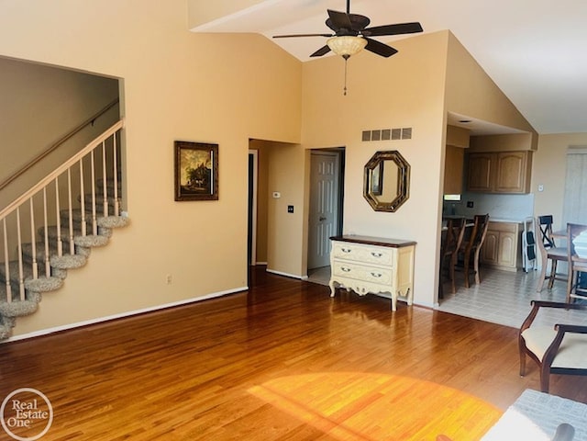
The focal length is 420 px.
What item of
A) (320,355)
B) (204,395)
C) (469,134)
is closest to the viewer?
(204,395)

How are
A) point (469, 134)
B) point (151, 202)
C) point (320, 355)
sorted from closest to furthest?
point (320, 355)
point (151, 202)
point (469, 134)

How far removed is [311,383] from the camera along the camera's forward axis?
10.6 ft

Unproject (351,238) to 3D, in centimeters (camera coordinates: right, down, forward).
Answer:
(78, 24, 563)

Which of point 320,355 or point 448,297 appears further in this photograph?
point 448,297

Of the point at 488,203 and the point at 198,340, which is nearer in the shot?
the point at 198,340

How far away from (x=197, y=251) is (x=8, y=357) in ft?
7.51

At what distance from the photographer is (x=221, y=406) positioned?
288cm

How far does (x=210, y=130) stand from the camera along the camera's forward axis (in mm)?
5379

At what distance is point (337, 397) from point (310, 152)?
14.5 feet

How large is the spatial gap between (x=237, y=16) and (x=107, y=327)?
353 centimetres

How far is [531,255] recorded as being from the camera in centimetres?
728

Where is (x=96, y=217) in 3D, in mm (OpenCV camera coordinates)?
(-2178, -36, 4672)

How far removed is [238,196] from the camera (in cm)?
580

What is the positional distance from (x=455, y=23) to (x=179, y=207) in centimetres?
386

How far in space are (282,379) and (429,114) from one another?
11.9ft

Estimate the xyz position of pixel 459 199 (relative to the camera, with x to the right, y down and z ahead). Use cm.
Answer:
(321, -40, 817)

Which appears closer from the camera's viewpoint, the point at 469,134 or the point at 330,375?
the point at 330,375

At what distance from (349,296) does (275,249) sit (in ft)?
5.81

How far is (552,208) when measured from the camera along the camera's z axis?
7367 millimetres

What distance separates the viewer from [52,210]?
17.3 ft

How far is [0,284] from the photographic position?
4.50 m

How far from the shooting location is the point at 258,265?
7676 mm
